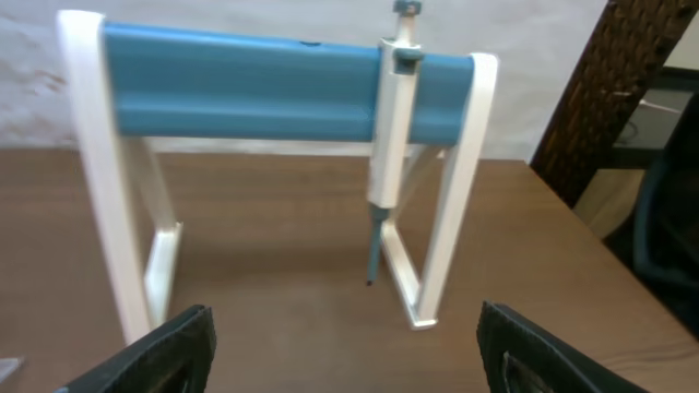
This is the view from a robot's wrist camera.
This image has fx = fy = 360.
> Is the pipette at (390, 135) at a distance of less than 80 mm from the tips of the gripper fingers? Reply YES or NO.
NO
